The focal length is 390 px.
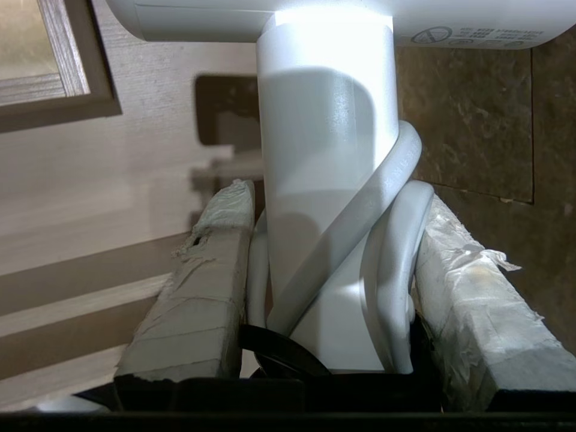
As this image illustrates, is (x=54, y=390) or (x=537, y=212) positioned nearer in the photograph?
(x=54, y=390)

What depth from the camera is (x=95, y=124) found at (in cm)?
41.8

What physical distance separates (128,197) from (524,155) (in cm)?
42.3

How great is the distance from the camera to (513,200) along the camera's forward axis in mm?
401

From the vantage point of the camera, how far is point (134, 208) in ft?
1.47

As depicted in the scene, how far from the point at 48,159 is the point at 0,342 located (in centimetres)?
19.0

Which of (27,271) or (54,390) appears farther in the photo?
(27,271)

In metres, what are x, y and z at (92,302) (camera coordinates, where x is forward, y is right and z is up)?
(0.346, -0.174, -0.077)

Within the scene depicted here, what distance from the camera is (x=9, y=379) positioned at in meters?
0.27

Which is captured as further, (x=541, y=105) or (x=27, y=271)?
(x=27, y=271)

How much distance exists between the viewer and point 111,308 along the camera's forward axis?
34.4 cm

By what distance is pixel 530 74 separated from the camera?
345mm

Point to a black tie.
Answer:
(272,354)

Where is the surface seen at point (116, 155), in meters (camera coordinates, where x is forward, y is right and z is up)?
(0.431, -0.190, 0.067)

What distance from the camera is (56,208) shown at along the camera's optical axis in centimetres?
42.7

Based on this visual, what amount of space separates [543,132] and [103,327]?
0.42 meters

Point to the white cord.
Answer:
[392,239]

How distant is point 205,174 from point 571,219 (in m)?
0.38

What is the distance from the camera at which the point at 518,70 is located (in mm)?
356
